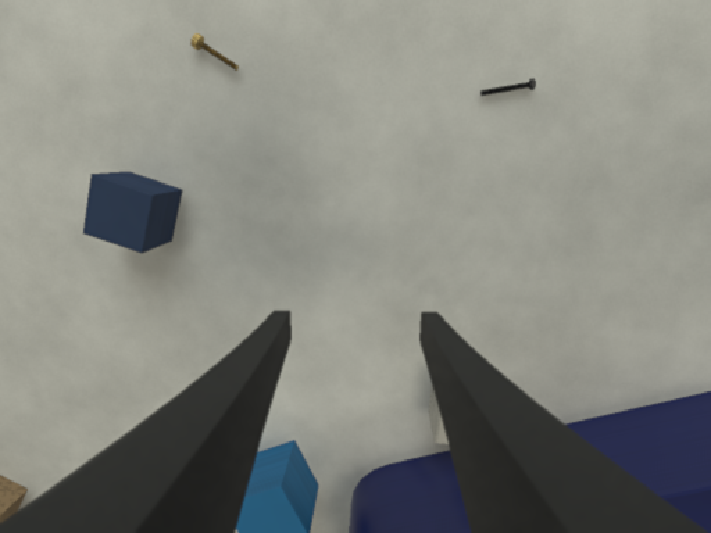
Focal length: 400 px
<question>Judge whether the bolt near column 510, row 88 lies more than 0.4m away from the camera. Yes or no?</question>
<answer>no</answer>
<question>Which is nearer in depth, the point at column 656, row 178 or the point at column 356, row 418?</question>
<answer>the point at column 656, row 178</answer>
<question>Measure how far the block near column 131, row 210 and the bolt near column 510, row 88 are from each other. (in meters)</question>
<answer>0.197m</answer>
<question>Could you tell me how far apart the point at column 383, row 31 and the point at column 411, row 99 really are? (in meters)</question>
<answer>0.035m</answer>
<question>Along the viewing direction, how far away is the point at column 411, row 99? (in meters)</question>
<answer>0.205m</answer>
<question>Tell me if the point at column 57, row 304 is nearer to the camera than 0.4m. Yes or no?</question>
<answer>yes</answer>
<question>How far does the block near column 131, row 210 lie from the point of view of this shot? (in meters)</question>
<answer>0.198m</answer>
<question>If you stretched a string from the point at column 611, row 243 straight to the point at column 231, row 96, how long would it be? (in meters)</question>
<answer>0.220m</answer>
